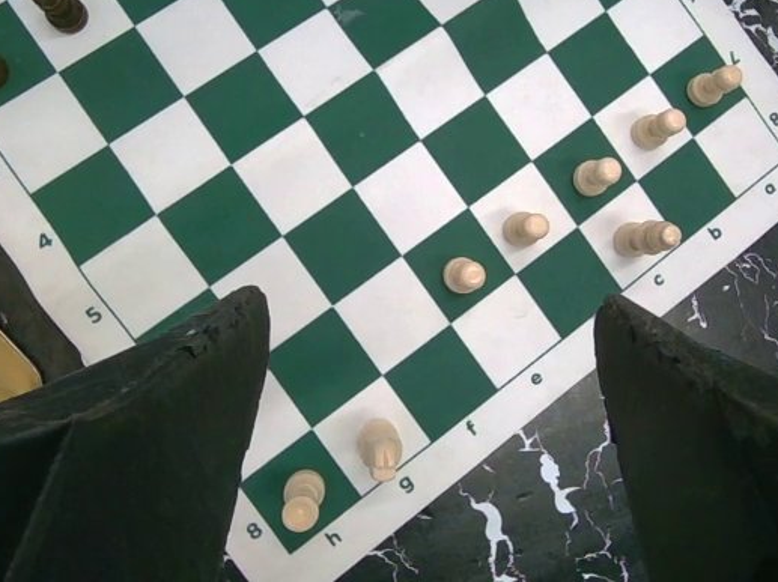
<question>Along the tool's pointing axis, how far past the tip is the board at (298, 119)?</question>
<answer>13.6 cm</answer>
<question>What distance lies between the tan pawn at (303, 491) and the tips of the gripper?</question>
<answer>15.3 cm</answer>
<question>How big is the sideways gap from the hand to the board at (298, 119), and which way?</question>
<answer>5.9 cm left</answer>
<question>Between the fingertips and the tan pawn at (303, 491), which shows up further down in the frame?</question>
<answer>the tan pawn at (303, 491)</answer>
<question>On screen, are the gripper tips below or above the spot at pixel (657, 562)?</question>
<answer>above</answer>
